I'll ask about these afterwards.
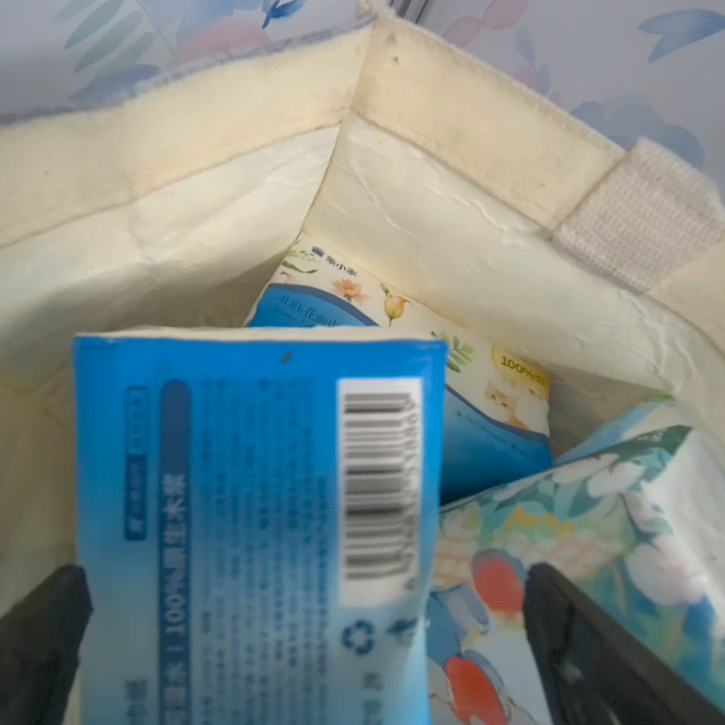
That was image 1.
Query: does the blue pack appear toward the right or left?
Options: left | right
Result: left
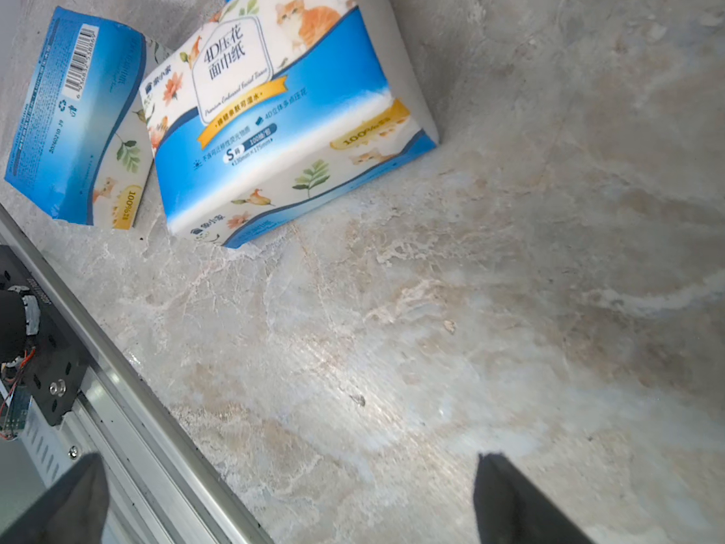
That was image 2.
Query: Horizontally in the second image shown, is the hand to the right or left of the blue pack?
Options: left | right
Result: right
